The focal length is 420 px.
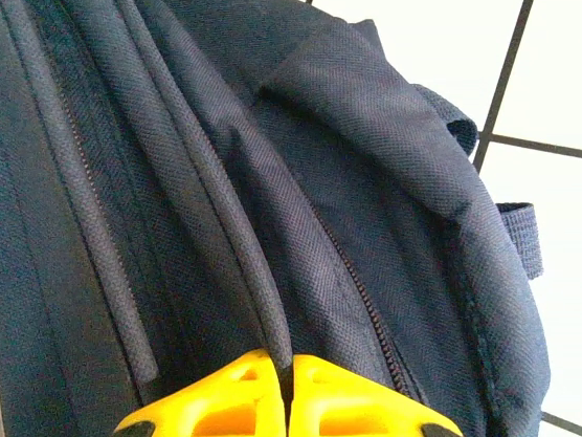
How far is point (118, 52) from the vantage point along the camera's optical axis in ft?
0.347

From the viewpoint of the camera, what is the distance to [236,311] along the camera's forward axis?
10.1 cm

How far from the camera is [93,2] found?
0.354ft

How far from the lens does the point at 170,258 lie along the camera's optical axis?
10.8 centimetres

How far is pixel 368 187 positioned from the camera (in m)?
0.131

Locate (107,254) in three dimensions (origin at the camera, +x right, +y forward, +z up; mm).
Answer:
(-44, 98, -9)

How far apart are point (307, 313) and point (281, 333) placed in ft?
0.043

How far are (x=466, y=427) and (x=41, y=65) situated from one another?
0.143m

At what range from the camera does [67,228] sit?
0.330 ft

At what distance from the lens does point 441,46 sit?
189mm

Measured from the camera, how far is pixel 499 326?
0.107 metres

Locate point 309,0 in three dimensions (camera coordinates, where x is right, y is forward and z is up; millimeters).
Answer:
(9, 214, 111)

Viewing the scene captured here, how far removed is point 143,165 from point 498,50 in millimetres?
157

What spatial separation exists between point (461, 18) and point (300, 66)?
0.096 m

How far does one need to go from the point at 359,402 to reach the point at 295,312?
0.035m

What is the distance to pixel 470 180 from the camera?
4.59 inches

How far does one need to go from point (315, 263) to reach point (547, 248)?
0.360 feet

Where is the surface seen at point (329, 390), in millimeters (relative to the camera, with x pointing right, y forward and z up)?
(7, 75, -31)
